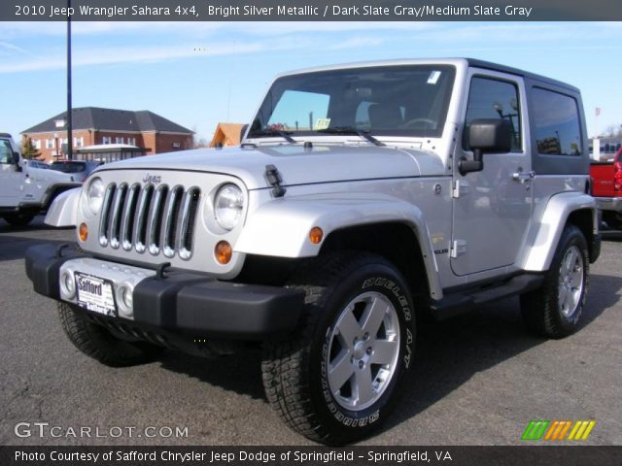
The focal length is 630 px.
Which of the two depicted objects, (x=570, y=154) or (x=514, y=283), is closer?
(x=514, y=283)

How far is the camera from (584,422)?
329 centimetres

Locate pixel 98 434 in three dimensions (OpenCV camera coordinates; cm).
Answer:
(-104, 99, 308)

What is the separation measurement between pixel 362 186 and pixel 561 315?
8.18 feet

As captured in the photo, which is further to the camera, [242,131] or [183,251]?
[242,131]

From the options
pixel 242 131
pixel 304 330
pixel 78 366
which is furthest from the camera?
pixel 242 131

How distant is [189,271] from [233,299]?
42 centimetres

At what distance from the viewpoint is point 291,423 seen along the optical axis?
2.82 meters

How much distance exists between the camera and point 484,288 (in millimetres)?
4121

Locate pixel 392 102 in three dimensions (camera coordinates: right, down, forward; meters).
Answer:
(0.52, -0.84, 4.02)

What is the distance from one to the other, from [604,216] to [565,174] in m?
6.64

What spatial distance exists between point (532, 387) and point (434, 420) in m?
0.87

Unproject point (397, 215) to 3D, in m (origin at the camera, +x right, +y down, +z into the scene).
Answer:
(0.43, -0.09, 3.07)

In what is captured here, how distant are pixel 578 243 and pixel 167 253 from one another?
3.54m

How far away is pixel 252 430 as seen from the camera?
10.2 feet

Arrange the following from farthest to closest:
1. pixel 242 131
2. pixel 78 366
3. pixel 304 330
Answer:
pixel 242 131 → pixel 78 366 → pixel 304 330

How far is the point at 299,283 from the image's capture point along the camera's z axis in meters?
2.81

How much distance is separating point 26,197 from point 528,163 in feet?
38.4

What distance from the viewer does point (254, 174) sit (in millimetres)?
2811

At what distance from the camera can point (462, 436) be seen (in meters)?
3.09

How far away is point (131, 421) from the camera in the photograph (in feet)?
10.6

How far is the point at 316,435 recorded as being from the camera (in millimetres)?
2846
